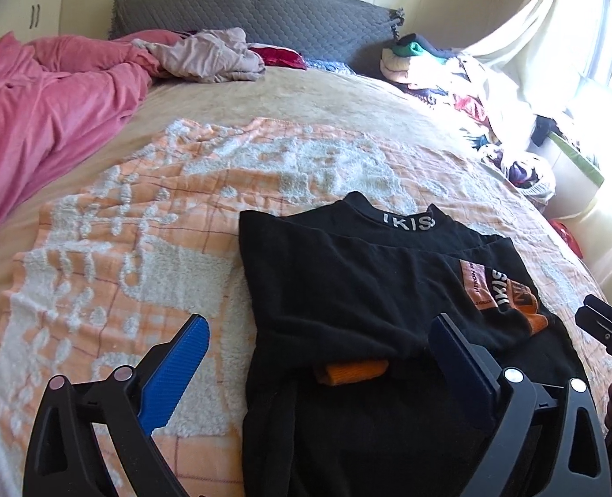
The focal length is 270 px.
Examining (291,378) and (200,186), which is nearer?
(291,378)

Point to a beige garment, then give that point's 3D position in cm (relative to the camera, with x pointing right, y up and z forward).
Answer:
[212, 56], at (-35.1, 69.8, 76.7)

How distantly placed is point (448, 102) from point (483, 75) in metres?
0.434

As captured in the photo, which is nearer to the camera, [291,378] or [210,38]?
[291,378]

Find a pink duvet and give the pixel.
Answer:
[31,95]

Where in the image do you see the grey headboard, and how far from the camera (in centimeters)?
(274, 20), 135.2 centimeters

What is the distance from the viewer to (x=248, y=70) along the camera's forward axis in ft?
2.924

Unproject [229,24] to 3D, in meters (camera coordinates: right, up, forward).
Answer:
(-0.540, 1.507, 1.313)

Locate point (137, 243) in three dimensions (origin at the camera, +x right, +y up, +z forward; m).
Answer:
(-0.170, 0.004, 0.237)

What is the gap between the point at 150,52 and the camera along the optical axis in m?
0.664

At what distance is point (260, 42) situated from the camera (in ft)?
4.714

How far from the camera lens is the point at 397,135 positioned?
2.177 feet

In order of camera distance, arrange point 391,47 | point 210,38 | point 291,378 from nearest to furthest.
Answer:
point 291,378 → point 210,38 → point 391,47

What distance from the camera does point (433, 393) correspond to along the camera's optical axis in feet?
0.574

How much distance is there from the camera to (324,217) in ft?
0.979

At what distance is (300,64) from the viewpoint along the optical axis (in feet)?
4.230

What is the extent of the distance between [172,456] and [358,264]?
0.731ft

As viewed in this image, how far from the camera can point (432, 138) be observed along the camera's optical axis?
0.735 meters

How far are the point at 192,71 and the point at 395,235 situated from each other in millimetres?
929

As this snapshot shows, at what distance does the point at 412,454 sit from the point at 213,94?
2.985ft
